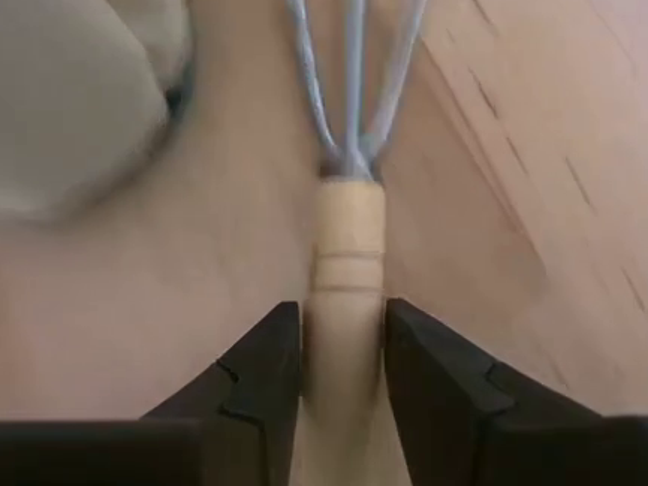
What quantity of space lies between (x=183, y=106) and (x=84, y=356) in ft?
0.230

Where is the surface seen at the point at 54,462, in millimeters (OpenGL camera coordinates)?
(-19, -16, -34)

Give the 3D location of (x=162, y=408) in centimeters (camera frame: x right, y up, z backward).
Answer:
(-2.0, -2.1, -5.9)

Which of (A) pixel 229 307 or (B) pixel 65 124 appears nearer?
(B) pixel 65 124

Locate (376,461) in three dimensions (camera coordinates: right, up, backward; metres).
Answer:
(0.011, -0.047, -0.106)

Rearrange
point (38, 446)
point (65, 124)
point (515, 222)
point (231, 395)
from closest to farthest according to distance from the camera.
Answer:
point (38, 446), point (231, 395), point (65, 124), point (515, 222)

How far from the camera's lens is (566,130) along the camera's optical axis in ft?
0.385

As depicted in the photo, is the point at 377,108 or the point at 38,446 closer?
the point at 38,446

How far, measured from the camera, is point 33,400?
0.397ft

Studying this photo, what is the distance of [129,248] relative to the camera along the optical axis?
0.406 feet

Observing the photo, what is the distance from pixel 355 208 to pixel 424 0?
0.060 meters

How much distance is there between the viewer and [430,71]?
0.401 feet

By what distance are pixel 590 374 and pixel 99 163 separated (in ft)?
0.398

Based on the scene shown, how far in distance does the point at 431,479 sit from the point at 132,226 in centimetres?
9.2

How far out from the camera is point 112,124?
0.338 feet

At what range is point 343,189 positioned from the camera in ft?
0.358

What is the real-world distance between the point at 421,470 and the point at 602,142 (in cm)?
8.5

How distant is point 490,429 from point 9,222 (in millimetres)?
130

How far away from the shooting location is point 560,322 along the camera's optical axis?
112mm

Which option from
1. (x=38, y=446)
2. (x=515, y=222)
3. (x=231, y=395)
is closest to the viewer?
(x=38, y=446)

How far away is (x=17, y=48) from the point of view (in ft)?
0.243

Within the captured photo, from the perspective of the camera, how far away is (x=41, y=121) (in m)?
0.089
